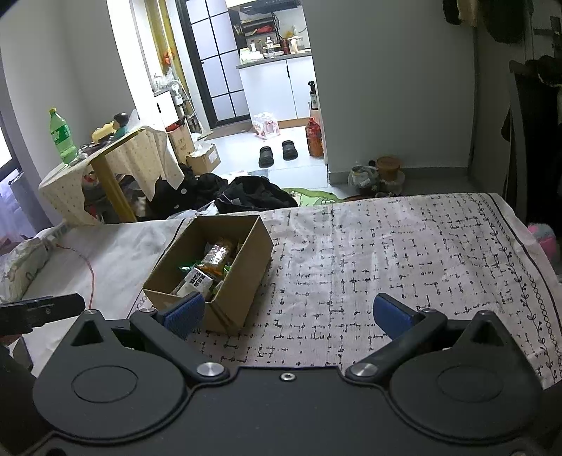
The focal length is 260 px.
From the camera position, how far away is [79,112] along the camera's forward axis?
1.290 m

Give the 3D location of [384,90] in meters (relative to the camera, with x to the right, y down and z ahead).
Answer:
(0.510, -0.754, 1.191)

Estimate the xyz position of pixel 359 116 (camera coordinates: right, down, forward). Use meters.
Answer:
(0.391, -0.635, 1.315)

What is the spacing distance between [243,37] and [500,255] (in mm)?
3158

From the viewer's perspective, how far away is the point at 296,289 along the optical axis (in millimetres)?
454

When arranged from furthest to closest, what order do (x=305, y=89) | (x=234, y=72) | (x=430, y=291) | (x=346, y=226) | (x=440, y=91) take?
1. (x=234, y=72)
2. (x=305, y=89)
3. (x=440, y=91)
4. (x=346, y=226)
5. (x=430, y=291)

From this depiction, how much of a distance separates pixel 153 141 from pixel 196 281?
3.109ft

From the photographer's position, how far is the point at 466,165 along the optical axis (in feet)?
4.459

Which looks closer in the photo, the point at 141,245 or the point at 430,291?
the point at 430,291

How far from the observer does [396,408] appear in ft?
0.138

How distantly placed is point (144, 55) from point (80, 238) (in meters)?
2.756

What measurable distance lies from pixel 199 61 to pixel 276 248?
318.0cm

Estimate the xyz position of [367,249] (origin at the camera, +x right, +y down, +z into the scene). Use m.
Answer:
(0.151, 0.036, 0.487)

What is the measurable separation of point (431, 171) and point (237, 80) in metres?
2.507

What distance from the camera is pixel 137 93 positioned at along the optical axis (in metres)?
1.364

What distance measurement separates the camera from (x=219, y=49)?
2524 millimetres

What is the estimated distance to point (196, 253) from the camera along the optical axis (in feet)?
1.724

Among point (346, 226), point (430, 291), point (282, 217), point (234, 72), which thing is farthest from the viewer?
point (234, 72)

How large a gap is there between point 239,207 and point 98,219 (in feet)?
2.959

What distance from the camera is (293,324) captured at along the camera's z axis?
39.7 centimetres

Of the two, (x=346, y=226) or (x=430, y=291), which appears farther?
(x=346, y=226)

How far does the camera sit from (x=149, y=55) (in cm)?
232.2

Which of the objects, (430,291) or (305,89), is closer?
(430,291)
